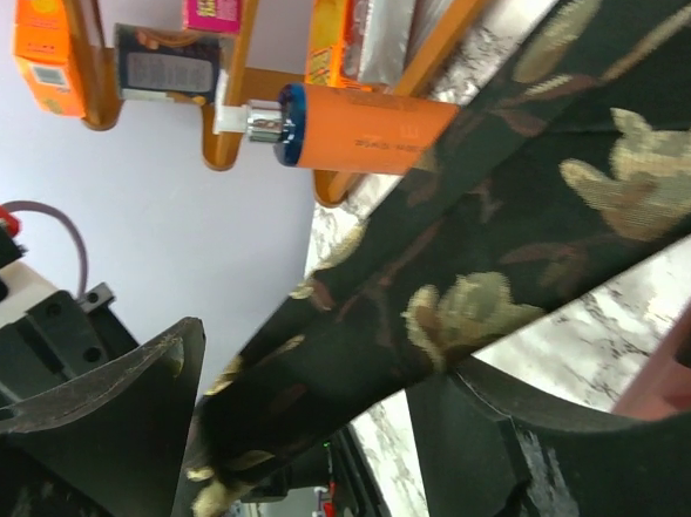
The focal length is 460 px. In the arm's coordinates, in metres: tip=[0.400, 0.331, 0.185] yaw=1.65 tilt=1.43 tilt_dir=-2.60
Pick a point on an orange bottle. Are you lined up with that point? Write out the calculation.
Orange bottle: at (374, 126)
Going straight down, the gripper lands at: (669, 330)
Gap right in the picture ≈ -0.109 m
Gap up in the picture ≈ 0.143 m
Picture right, in the arm's axes = (cos(yaw), sin(yaw)) = (cos(1.65), sin(1.65)) = (-0.079, 0.997)
Picture up, in the arm's axes = (-sin(yaw), cos(yaw)) = (-0.997, -0.079)
Move = gap right * picture right + gap up * picture up = -0.109 * (-0.079, 0.997) + 0.143 * (-0.997, -0.079) = (-0.134, -0.120) m
Target = tip + move = (0.400, 0.331) + (-0.134, -0.120) = (0.266, 0.211) m
Distance to move = sqrt((-0.134)^2 + (-0.120)^2) = 0.180 m
Lined up (within 0.02 m)? 0.180 >= 0.02, so no
